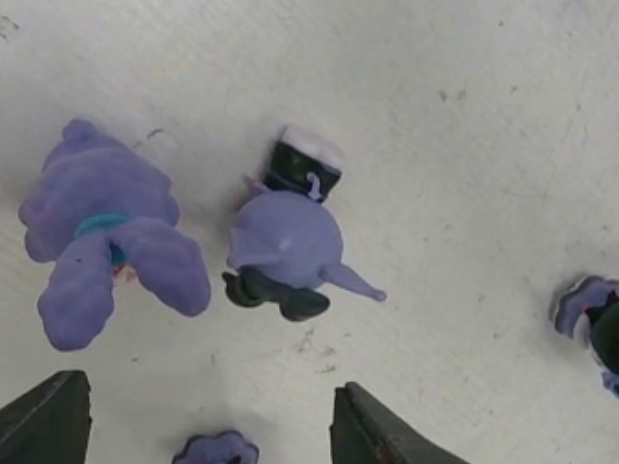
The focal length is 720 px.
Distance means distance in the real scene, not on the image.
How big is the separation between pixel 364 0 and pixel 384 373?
0.14 metres

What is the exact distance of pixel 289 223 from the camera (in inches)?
8.55

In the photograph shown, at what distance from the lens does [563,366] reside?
1.038 ft

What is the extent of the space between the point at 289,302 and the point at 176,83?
0.247 feet

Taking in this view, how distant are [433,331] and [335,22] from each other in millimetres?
125

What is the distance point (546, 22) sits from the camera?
255 millimetres

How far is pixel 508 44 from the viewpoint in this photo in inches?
9.98

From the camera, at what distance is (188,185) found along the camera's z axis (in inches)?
9.20

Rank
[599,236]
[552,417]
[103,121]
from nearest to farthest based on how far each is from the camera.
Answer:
1. [103,121]
2. [599,236]
3. [552,417]

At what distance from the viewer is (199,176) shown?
0.23 metres

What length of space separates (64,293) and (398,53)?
5.61 inches

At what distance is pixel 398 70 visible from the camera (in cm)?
24.4

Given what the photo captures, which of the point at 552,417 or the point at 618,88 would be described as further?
the point at 552,417

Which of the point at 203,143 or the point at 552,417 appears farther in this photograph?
the point at 552,417

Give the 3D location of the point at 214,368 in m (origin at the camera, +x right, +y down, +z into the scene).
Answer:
(-0.035, 0.050, 0.261)

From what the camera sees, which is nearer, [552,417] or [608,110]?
[608,110]

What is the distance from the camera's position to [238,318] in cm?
25.7

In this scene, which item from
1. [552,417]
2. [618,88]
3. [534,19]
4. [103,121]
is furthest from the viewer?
[552,417]

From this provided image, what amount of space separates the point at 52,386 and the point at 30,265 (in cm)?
11.5

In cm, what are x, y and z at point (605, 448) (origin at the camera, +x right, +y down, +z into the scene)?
(13.9, 10.3, 34.6)

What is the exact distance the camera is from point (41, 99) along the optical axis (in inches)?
8.25

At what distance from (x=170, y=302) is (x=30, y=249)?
0.07m

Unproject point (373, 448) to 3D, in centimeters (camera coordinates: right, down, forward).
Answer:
(0.9, 3.0, 9.8)
